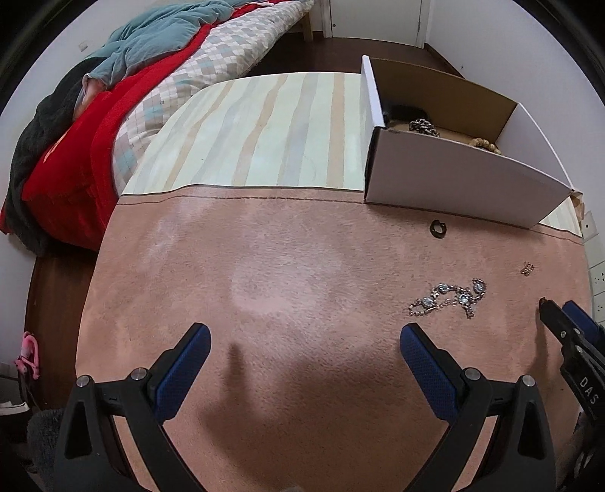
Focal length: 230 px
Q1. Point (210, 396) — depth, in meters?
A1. roughly 0.122 meters

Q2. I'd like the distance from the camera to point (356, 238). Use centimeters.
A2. roughly 15.5 centimeters

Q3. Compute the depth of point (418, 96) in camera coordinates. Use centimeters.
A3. roughly 16.5 centimeters

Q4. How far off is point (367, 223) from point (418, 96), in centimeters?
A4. roughly 14.8 centimeters

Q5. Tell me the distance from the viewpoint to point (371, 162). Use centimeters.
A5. roughly 12.5 centimeters

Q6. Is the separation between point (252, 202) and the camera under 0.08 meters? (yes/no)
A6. no

